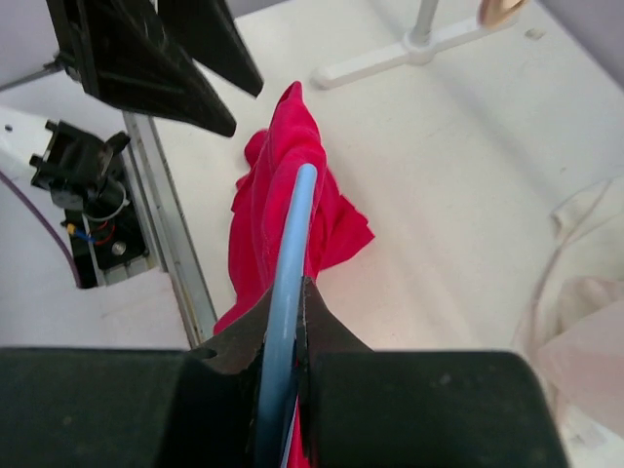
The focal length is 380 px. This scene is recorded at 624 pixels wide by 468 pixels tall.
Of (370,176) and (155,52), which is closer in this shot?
(155,52)

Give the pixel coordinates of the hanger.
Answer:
(292, 224)

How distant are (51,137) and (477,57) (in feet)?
2.084

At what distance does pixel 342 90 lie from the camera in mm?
621

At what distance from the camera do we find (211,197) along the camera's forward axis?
56.1 cm

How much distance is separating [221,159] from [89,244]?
0.224 meters

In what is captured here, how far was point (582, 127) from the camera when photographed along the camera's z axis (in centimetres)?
57.2

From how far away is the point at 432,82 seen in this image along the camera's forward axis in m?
0.618

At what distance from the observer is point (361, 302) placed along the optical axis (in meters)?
0.495

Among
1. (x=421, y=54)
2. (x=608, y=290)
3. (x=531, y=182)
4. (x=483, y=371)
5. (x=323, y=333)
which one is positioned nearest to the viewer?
(x=483, y=371)

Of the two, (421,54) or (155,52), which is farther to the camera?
(421,54)

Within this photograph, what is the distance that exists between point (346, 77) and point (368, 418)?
64.8 cm

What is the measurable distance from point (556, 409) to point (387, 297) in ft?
0.719

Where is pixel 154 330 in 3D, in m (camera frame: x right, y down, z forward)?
(-0.204, 0.117, 0.492)

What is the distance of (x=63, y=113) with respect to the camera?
63.3 cm

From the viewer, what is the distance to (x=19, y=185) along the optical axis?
592 millimetres

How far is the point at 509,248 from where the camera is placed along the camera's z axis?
0.510m

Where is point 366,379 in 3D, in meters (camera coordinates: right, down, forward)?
(0.005, 0.012, 0.032)
